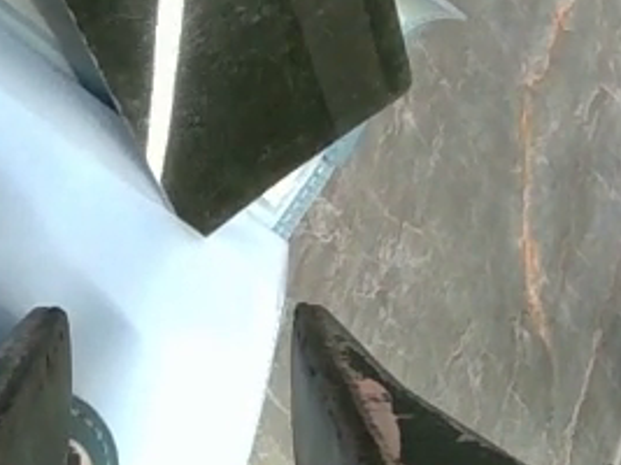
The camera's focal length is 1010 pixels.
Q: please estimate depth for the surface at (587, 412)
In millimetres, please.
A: About 329 mm.
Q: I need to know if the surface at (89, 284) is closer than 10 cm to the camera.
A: Nope.
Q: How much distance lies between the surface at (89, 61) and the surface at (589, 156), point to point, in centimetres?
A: About 22.5 cm.
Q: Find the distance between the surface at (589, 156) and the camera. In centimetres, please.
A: About 34.4 cm.
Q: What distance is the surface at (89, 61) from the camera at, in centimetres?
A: About 15.8 cm.
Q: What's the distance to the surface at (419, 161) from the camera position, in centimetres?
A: About 26.1 cm.
